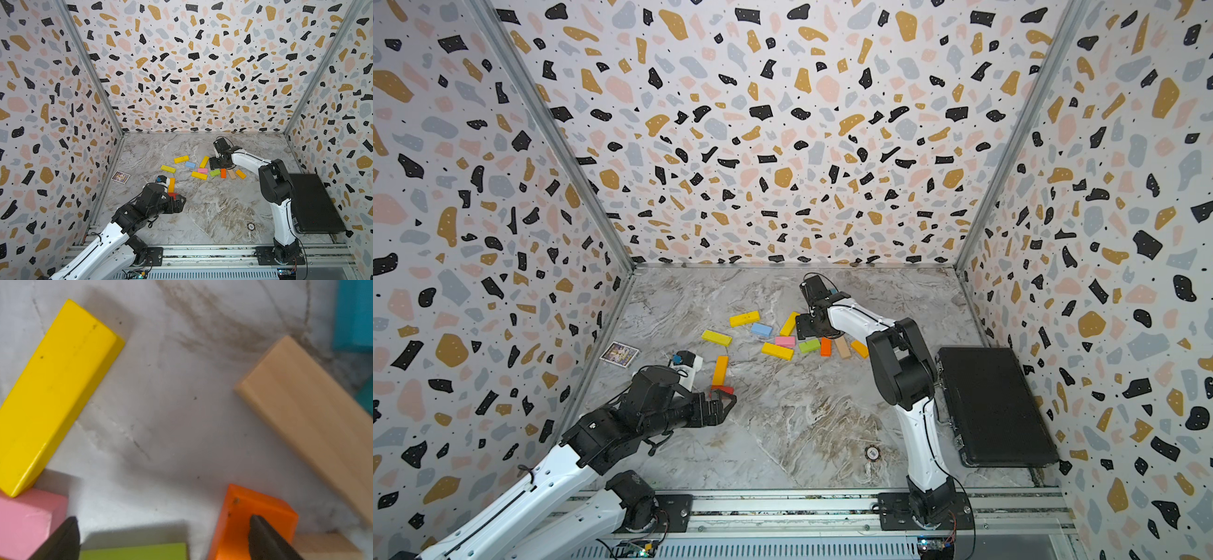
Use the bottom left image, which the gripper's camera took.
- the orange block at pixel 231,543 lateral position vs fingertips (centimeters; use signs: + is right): +2.8
